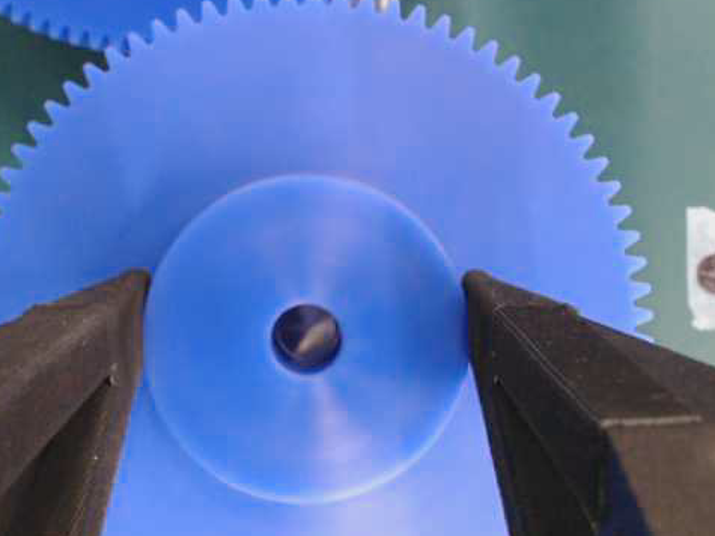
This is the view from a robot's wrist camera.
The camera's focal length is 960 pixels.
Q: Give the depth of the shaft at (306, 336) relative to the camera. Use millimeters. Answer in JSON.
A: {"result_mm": 156}
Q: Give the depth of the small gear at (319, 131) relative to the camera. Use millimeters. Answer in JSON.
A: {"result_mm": 164}
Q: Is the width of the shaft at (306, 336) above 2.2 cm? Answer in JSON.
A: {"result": false}
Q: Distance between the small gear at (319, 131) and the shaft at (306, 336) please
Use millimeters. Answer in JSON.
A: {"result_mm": 35}
